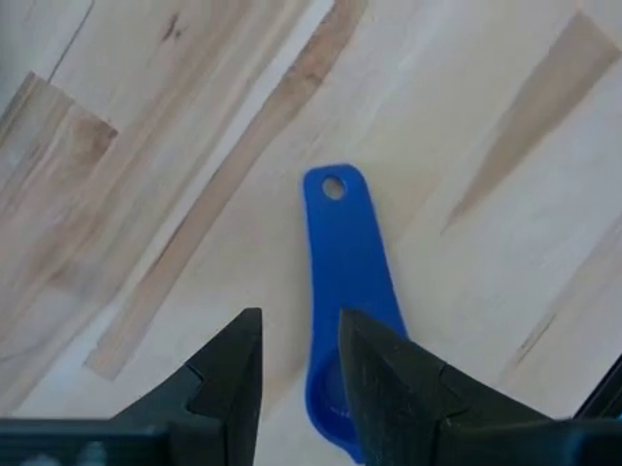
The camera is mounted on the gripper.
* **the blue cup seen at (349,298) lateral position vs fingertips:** Right by 27 mm
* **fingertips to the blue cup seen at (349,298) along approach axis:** 81 mm
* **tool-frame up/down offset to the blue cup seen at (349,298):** Down by 31 mm
